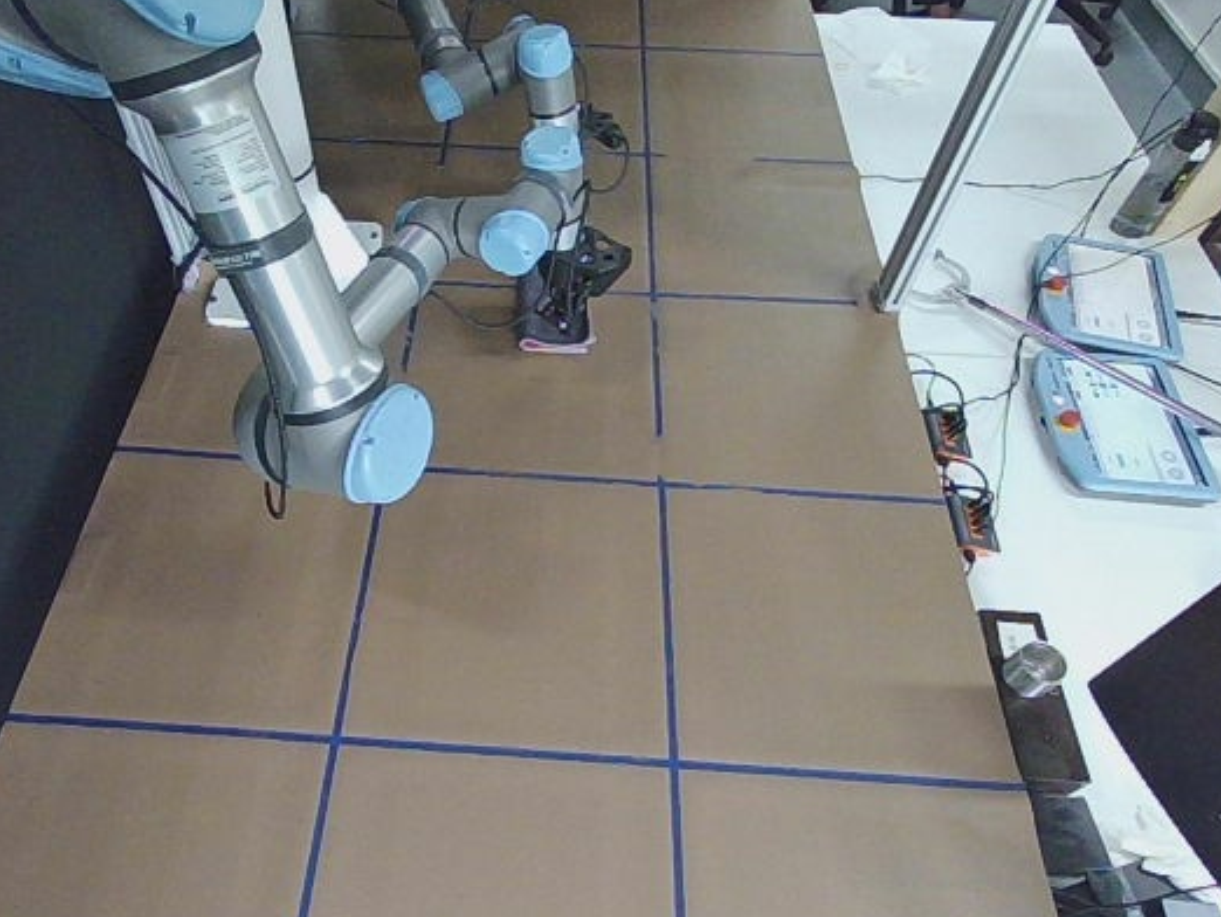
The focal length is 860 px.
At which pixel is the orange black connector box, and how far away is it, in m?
(946, 426), 1.377 m
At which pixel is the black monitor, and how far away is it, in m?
(1175, 705), 0.890 m
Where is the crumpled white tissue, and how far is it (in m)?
(892, 76), 2.038 m
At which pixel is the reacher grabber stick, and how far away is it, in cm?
(960, 291), 159.9 cm
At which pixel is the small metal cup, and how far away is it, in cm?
(1032, 670), 107.8 cm
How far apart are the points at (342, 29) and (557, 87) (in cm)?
93.6
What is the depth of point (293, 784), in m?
0.991
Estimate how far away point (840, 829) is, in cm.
96.3
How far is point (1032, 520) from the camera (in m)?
1.324
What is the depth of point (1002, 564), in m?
1.276
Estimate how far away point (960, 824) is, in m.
0.965
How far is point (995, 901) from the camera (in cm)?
91.9
